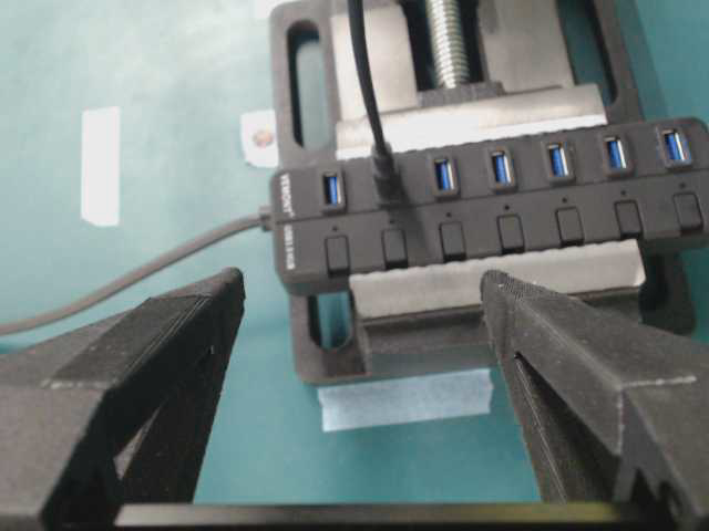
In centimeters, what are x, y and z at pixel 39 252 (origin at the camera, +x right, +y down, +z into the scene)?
(-14.5, -1.1, 33.5)

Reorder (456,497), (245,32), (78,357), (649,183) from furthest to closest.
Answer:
(245,32) > (456,497) > (649,183) > (78,357)

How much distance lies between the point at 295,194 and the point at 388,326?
60mm

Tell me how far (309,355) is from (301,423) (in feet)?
0.092

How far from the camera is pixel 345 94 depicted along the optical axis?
0.311 m

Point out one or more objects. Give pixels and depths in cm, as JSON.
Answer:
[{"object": "USB plug", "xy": [384, 176], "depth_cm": 24.9}]

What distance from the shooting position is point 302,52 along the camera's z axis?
1.175 ft

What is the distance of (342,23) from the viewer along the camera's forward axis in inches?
12.71

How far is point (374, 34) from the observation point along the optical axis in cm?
31.9

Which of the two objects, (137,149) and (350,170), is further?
(137,149)

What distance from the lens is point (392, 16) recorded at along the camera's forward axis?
0.321 meters

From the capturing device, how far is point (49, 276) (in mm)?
331

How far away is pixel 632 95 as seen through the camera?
1.044ft

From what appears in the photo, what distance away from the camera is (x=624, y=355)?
97 millimetres

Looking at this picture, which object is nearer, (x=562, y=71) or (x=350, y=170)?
(x=350, y=170)

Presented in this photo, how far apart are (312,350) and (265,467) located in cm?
5.1

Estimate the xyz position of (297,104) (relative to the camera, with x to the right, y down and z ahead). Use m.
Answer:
(-0.025, -0.082, 0.345)

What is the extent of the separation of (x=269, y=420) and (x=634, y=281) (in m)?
0.153
